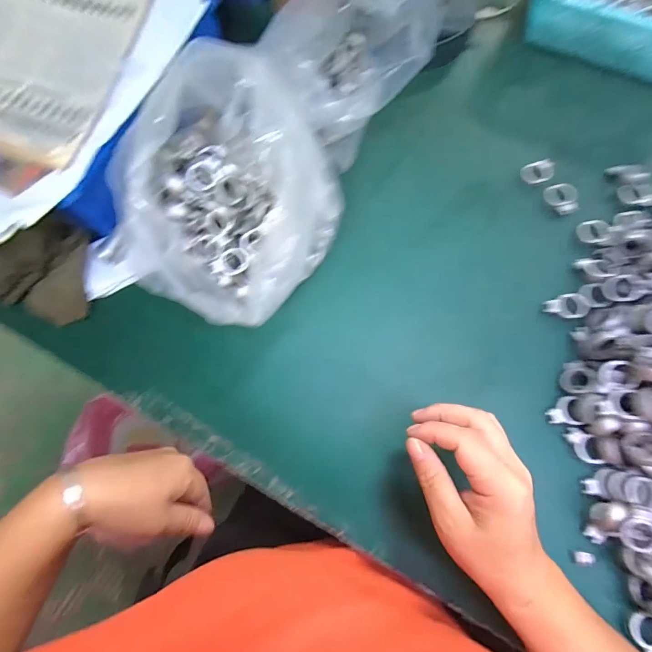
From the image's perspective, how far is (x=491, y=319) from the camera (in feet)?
1.206

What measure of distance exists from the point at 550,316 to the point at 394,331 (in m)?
0.151

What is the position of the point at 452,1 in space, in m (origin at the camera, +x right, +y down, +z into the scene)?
(0.157, -0.403, 0.448)

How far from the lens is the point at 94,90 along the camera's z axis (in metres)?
0.335

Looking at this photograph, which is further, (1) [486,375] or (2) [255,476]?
(1) [486,375]

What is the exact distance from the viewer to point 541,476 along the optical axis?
328 mm

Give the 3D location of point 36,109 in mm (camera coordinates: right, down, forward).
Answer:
(-271, -202, 338)

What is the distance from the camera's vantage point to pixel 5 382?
1.174 meters

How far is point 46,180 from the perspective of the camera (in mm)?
314

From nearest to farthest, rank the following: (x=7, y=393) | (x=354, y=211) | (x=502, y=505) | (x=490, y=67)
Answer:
(x=502, y=505)
(x=354, y=211)
(x=490, y=67)
(x=7, y=393)

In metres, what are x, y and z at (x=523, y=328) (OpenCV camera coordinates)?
(0.195, 0.002, 0.355)

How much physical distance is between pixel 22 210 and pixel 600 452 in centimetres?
53.5

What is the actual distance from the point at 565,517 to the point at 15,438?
1632 millimetres

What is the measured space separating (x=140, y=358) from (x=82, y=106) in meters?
0.239

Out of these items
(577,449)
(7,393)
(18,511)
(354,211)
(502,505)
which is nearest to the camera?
(502,505)

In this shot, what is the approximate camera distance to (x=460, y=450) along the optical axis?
0.233 m

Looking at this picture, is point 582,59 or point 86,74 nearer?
point 86,74

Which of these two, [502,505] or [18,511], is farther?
[18,511]

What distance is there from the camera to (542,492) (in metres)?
0.325

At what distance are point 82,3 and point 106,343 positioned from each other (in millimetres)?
332

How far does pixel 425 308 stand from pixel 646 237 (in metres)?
0.217

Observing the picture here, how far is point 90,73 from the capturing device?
0.341 m

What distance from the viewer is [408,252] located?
0.395 m
